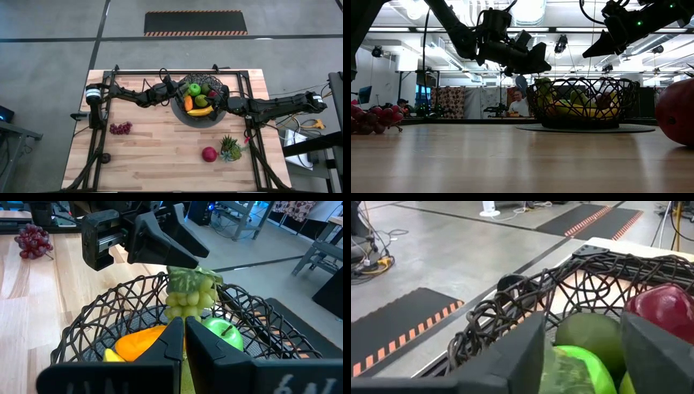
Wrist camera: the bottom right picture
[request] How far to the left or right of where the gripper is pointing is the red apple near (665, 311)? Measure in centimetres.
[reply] 9.4 to the right
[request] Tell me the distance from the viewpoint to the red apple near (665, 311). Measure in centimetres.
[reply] 26.6
